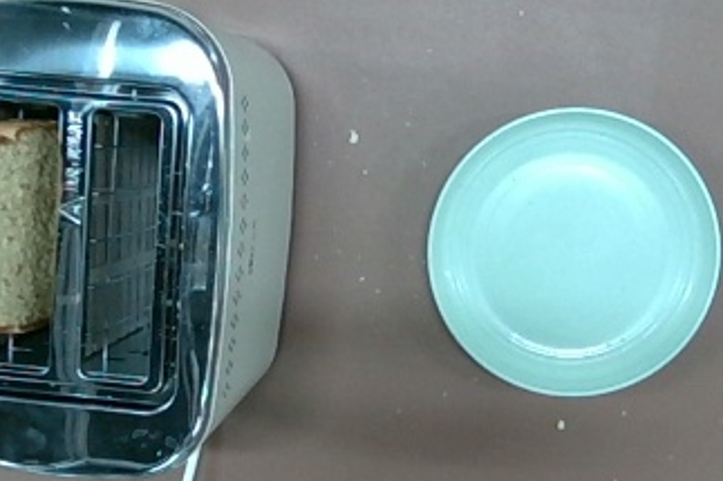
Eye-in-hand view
### Let me know the depth of the toaster at pixel (117, 240).
[A] 18.2 inches
[B] 28.1 inches
A

### Edge to edge, how wide is the mint-green plate at pixel (574, 253)?
[A] 41.4 inches
[B] 7.9 inches
[C] 23.8 inches
[D] 13.7 inches
B

### Let me know the depth of the mint-green plate at pixel (574, 253).
[A] 45.3 inches
[B] 12.6 inches
[C] 23.9 inches
[D] 86.0 inches
C

